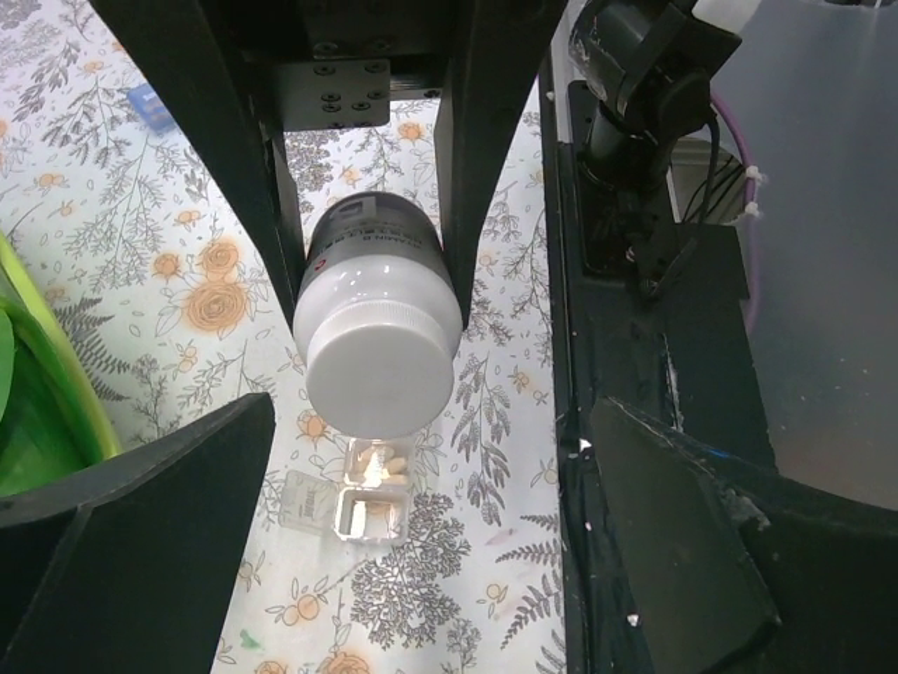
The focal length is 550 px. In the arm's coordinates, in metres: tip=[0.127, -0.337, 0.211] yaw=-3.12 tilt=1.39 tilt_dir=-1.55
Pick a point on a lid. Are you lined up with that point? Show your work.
Lid: at (379, 361)
Spot straight below the gripper: (432, 408)
Gap right in the image ≈ -0.013 m
Gap up in the image ≈ 0.006 m
Image right, in the arm's axes = (cos(yaw), sin(yaw)) = (cos(-3.12), sin(-3.12)) = (-1.000, -0.022)
Image up, in the arm's axes = (-sin(yaw), cos(yaw)) = (0.022, -1.000)
Move = gap right × image right + gap up × image up = -0.013 × (-1.000, -0.022) + 0.006 × (0.022, -1.000) = (0.013, -0.006) m
Goal = tip + move = (0.127, -0.337) + (0.013, -0.006) = (0.140, -0.343) m
Length of the move = √(0.013² + (-0.006)²) = 0.014 m
Lined up (within 0.02 m)? 0.014 < 0.02, so yes
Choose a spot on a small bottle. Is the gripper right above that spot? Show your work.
Small bottle: at (379, 315)
Spot straight below the gripper: (432, 408)
Gap right in the image ≈ -0.013 m
Gap up in the image ≈ 0.015 m
Image right, in the arm's axes = (cos(yaw), sin(yaw)) = (cos(-3.12), sin(-3.12)) = (-1.000, -0.022)
Image up, in the arm's axes = (-sin(yaw), cos(yaw)) = (0.022, -1.000)
Move = gap right × image right + gap up × image up = -0.013 × (-1.000, -0.022) + 0.015 × (0.022, -1.000) = (0.013, -0.015) m
Goal = tip + move = (0.127, -0.337) + (0.013, -0.015) = (0.140, -0.352) m
Length of the move = √(0.013² + (-0.015)²) = 0.01985 m
Lined up (within 0.02 m)? 0.01985 < 0.02, so yes
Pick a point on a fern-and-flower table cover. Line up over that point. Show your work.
Fern-and-flower table cover: at (142, 259)
Spot straight below the gripper: (432, 408)
Gap right in the image ≈ -0.223 m
Gap up in the image ≈ 0.194 m
Image right, in the arm's axes = (cos(yaw), sin(yaw)) = (cos(-3.12), sin(-3.12)) = (-1.000, -0.022)
Image up, in the arm's axes = (-sin(yaw), cos(yaw)) = (0.022, -1.000)
Move = gap right × image right + gap up × image up = -0.223 × (-1.000, -0.022) + 0.194 × (0.022, -1.000) = (0.227, -0.189) m
Goal = tip + move = (0.127, -0.337) + (0.227, -0.189) = (0.354, -0.526) m
Length of the move = √(0.227² + (-0.189)²) = 0.295 m
Lined up before the move (within 0.02 m)? 0.295 ≥ 0.02, so no
